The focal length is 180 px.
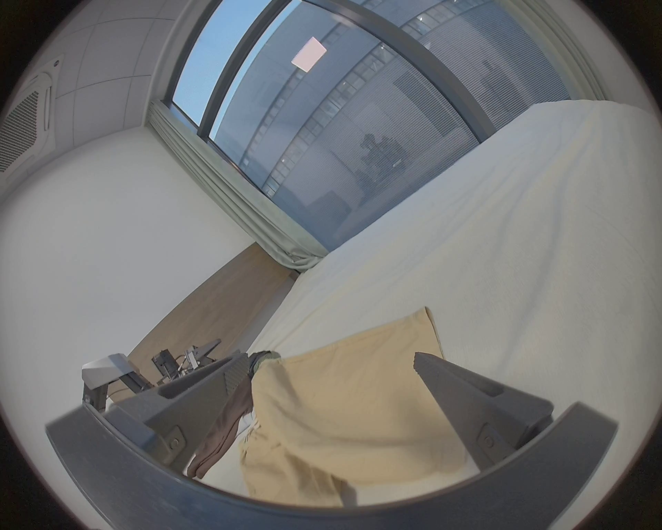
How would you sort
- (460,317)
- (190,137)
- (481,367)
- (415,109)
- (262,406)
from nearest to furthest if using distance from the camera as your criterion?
1. (481,367)
2. (460,317)
3. (262,406)
4. (415,109)
5. (190,137)

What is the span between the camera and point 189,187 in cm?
122.0

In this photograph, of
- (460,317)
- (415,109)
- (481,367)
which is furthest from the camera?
(415,109)

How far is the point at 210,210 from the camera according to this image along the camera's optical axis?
1283 millimetres

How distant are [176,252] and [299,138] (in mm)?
1123

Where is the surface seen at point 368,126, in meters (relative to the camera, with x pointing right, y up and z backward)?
(0.223, 0.824, -0.883)

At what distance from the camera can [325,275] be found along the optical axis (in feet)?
2.993

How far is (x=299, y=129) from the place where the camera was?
100.6 cm

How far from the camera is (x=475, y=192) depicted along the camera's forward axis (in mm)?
374

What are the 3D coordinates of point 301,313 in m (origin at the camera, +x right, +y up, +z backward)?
(-0.117, -0.194, -0.720)

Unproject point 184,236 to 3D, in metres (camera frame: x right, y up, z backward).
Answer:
(-1.041, 0.210, -1.057)

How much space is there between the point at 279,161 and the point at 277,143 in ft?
0.428

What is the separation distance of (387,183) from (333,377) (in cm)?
109.3

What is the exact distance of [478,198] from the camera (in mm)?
346

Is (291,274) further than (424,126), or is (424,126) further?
(291,274)

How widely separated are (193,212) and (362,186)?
1.292m

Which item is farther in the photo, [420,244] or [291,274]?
[291,274]

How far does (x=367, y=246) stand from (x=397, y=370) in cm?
60.0

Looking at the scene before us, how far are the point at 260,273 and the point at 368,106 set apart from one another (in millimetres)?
1301

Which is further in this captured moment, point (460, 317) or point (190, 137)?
point (190, 137)

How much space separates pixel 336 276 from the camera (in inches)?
29.54

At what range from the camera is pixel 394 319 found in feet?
1.001

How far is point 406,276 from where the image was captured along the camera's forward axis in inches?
14.68
